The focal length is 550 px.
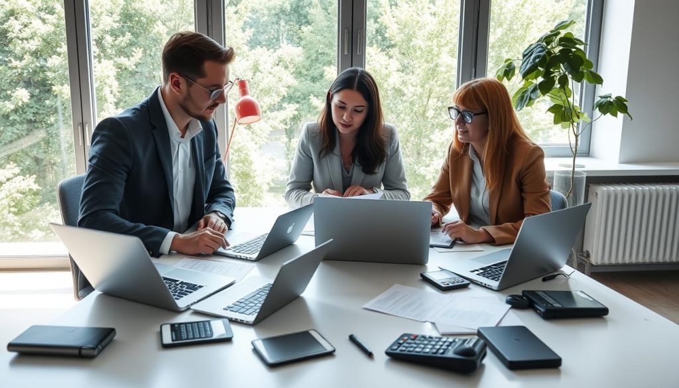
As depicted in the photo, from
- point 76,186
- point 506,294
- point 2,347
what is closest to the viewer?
point 2,347

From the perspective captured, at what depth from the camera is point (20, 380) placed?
3.30ft

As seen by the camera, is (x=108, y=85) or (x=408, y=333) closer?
(x=408, y=333)

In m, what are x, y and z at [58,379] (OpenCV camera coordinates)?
(-0.52, 0.34, 1.01)

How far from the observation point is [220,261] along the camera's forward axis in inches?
65.4

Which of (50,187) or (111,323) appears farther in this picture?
(50,187)

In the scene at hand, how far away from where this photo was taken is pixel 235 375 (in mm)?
1029

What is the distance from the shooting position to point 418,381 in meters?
1.02

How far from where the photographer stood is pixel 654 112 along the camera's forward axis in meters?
3.54

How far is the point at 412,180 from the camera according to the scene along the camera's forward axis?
3.63 m

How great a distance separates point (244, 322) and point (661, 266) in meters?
3.41

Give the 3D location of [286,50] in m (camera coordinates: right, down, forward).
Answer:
(-0.33, -0.90, 3.42)

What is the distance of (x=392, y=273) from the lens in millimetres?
1593

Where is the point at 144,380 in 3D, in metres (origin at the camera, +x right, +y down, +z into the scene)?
(-0.36, 0.34, 1.01)

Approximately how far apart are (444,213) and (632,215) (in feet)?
5.68

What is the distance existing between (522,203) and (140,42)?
2.44 meters

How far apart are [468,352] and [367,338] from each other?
0.78ft

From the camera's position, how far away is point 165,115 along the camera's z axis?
199 centimetres

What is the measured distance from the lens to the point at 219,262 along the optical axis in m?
1.65

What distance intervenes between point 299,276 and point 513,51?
280cm

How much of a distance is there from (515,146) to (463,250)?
22.3 inches

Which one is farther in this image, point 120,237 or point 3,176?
point 3,176

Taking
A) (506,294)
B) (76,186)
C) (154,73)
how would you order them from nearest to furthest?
1. (506,294)
2. (76,186)
3. (154,73)
